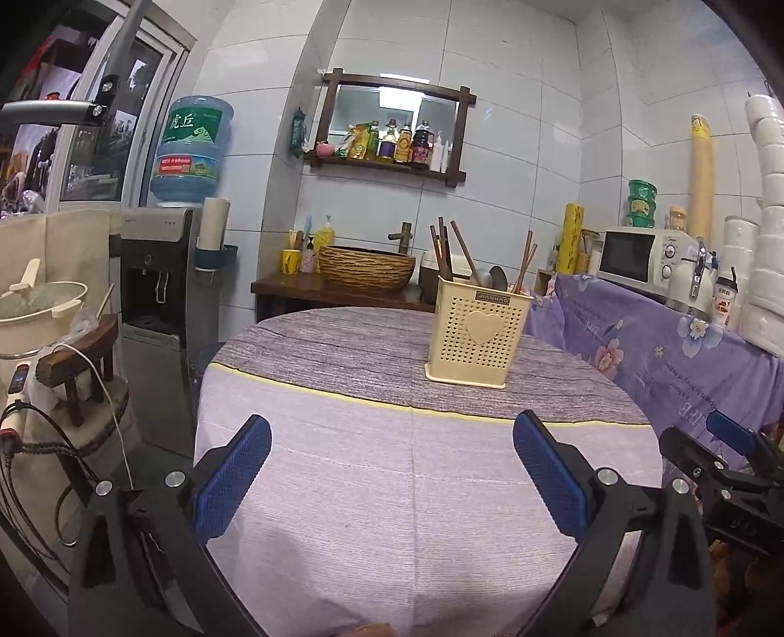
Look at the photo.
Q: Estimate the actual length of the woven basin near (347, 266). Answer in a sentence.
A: It's about 13.6in long.
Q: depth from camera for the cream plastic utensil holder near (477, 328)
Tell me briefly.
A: Close to 16.8in.
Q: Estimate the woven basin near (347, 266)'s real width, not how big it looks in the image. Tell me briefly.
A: Roughly 5.2in.
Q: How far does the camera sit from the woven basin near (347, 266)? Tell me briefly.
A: Maybe 40.0in.
